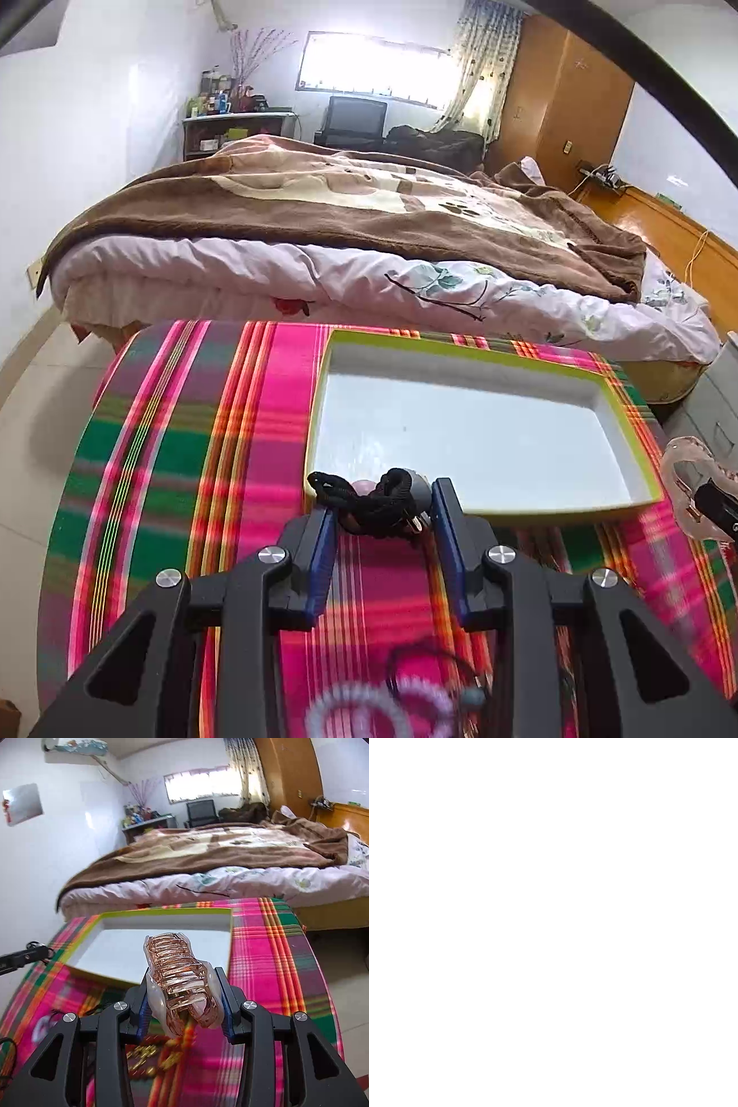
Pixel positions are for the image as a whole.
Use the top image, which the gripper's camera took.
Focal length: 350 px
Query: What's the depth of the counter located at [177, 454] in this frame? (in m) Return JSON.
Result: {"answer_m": 0.208}
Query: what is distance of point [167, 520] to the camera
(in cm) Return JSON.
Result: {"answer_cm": 17.2}
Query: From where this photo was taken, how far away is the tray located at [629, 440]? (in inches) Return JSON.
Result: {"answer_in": 9.9}
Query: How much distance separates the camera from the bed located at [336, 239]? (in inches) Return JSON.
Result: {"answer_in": 24.1}
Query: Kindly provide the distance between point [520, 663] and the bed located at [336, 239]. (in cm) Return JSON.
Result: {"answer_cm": 64.8}
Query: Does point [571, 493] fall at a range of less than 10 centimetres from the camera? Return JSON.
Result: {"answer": false}
